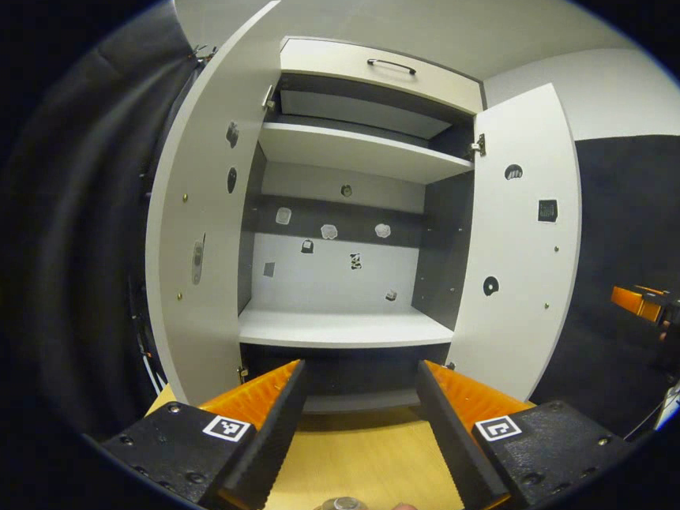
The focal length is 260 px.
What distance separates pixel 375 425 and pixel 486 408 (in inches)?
24.35

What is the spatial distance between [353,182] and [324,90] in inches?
12.07

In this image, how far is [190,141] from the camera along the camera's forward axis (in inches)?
6.61

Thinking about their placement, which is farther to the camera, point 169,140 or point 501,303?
point 501,303

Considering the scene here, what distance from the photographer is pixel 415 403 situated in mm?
464

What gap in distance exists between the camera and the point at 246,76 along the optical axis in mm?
227

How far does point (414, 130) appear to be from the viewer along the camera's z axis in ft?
2.12

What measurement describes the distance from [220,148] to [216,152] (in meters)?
0.01

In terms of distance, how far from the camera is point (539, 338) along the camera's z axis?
0.27 m

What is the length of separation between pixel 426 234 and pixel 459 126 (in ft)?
1.19

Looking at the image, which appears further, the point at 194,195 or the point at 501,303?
the point at 501,303

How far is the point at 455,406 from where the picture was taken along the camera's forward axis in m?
0.08

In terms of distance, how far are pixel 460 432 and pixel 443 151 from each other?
715 millimetres

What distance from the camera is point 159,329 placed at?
0.533ft

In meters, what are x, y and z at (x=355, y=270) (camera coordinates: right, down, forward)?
(0.042, 0.049, 0.707)

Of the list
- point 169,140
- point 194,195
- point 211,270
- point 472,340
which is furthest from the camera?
point 472,340

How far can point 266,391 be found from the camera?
0.337ft

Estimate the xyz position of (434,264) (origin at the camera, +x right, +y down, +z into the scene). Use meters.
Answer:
(0.248, 0.030, 0.629)

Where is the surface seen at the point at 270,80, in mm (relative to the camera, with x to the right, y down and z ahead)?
(-135, -353, 339)

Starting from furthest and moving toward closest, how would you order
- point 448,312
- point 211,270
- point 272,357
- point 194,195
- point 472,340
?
point 272,357, point 448,312, point 472,340, point 211,270, point 194,195

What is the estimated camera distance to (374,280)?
720mm

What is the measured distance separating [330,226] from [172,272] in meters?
0.53
